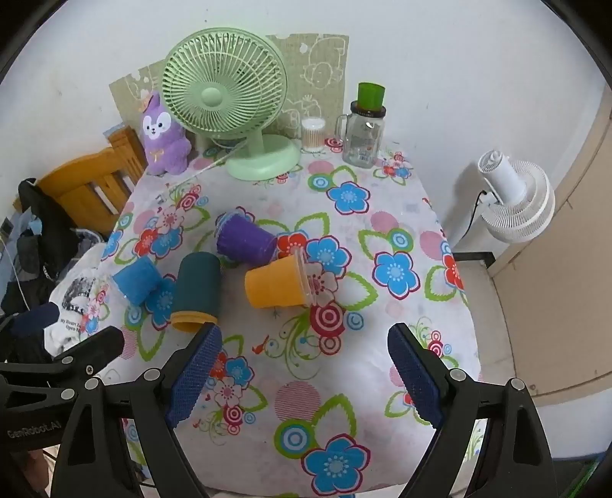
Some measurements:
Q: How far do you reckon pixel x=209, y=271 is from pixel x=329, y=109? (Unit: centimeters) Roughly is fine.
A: Roughly 47 cm in a straight line.
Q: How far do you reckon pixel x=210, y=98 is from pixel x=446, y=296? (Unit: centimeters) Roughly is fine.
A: Roughly 48 cm in a straight line.
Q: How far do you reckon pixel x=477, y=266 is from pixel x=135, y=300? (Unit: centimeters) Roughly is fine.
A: Roughly 158 cm in a straight line.
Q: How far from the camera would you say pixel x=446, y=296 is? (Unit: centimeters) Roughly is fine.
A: It's about 33 cm away.
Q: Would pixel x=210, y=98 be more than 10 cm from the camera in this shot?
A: yes
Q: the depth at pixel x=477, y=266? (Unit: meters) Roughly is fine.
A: 1.16 m.
